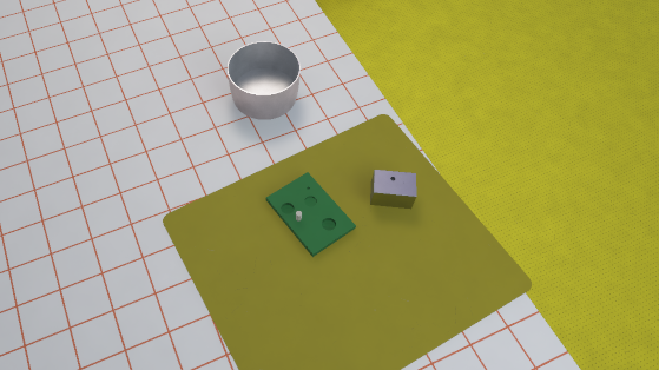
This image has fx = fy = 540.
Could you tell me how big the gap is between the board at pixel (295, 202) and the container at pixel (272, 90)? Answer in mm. 123 millimeters
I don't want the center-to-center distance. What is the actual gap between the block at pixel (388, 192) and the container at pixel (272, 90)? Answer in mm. 187 millimeters
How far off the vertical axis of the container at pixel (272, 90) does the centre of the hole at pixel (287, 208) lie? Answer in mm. 235 millimeters
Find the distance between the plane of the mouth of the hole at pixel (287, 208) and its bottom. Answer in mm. 6 millimeters
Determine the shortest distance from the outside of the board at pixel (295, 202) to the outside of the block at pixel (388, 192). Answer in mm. 44 millimeters
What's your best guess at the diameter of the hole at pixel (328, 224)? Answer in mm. 21 millimeters
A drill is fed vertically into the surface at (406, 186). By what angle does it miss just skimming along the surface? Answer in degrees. 90°
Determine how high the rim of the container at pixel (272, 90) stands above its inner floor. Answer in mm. 57 millimeters
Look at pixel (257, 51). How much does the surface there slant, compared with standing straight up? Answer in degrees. 1°
